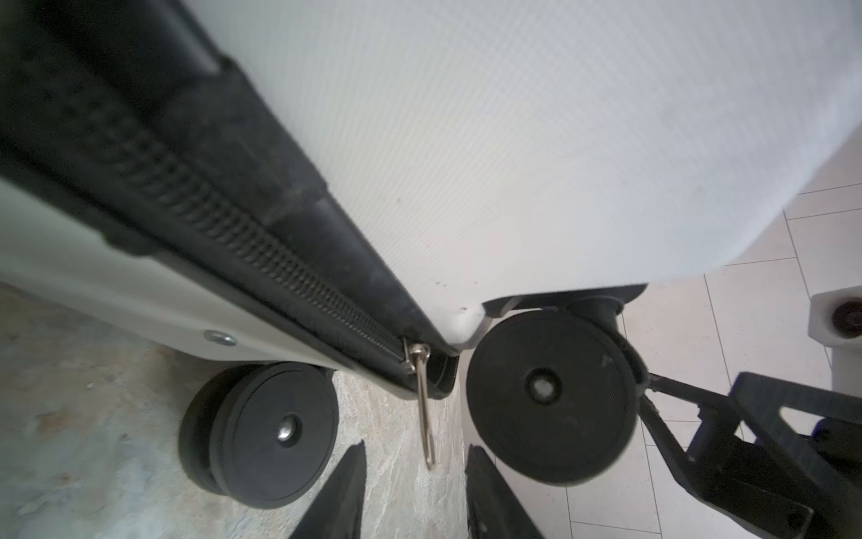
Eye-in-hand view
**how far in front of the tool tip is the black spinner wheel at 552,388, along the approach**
roughly 2.2 centimeters

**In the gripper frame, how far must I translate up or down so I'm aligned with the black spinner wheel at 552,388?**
0.5 centimeters up

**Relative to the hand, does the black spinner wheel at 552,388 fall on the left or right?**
right

